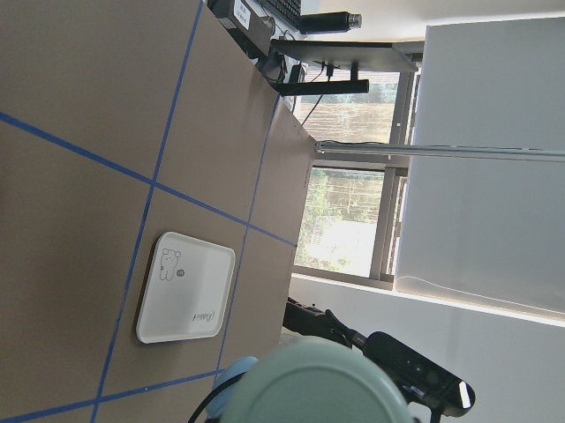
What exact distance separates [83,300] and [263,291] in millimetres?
680

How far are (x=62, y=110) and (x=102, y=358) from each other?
0.423 meters

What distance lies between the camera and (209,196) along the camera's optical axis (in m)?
0.959

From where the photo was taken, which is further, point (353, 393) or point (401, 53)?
point (401, 53)

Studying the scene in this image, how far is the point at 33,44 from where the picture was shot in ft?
1.783

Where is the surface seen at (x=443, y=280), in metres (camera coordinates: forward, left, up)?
(2.102, -0.827, -0.347)

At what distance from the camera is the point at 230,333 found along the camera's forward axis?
1122mm

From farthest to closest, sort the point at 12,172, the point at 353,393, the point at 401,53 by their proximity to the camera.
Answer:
the point at 401,53 > the point at 12,172 > the point at 353,393

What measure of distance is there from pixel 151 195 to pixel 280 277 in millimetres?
701

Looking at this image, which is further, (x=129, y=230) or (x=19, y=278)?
(x=129, y=230)

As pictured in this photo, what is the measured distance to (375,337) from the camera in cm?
35.8

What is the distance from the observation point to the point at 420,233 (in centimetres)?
217.7

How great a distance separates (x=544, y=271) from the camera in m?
1.933

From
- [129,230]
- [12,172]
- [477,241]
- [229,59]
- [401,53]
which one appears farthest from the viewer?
[477,241]

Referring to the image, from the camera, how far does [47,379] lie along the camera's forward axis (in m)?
0.621

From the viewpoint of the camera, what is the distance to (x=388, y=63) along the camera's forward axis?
1147 mm

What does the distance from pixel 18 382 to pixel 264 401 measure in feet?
1.654

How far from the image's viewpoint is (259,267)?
1233 millimetres

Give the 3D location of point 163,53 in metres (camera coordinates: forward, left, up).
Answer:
(0.767, 0.222, 0.300)

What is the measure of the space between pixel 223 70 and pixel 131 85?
293mm

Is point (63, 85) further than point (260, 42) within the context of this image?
No

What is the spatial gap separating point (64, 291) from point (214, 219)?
0.407m

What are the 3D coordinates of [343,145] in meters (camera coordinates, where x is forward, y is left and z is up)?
(1.510, -0.226, 0.249)
